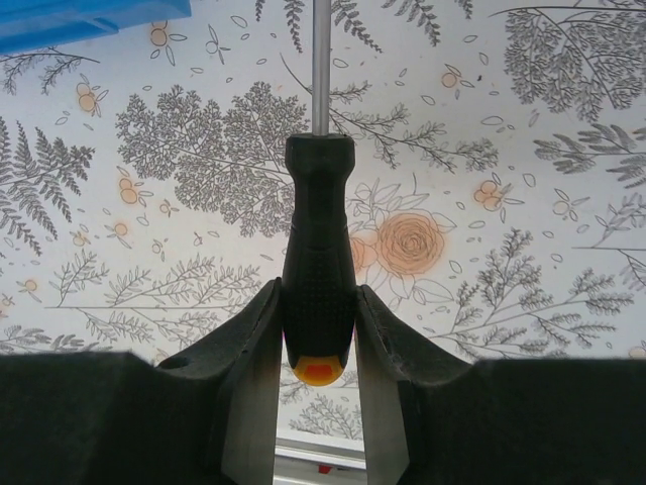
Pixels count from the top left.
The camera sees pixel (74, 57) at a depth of 9.1 inches.
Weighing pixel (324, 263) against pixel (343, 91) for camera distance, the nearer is pixel (324, 263).
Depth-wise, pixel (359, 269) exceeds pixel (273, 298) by 4.8 inches.
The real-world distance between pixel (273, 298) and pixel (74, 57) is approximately 8.4 inches.
